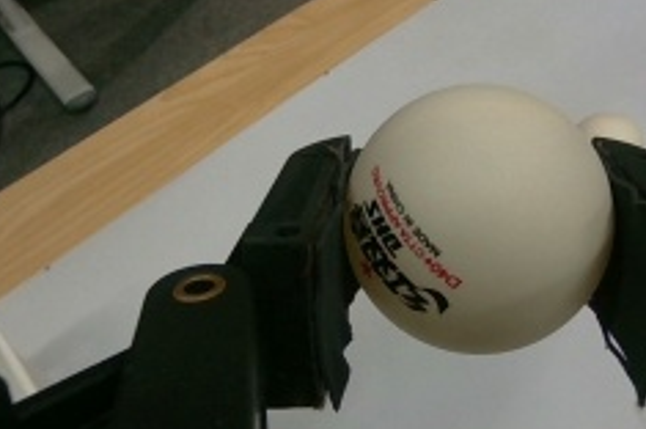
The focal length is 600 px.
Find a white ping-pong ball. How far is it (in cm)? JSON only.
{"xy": [476, 191], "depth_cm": 7.9}
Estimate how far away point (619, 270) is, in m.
0.09
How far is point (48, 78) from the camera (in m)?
1.33
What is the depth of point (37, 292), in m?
0.30
